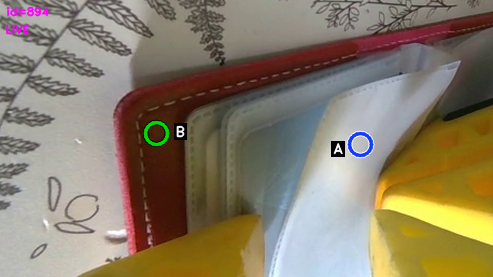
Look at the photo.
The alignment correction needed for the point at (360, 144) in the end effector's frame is 1.2 centimetres right and 0.6 centimetres up.
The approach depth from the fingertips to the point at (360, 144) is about 2.5 centimetres.
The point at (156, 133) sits 4.2 centimetres from the gripper's fingertips.
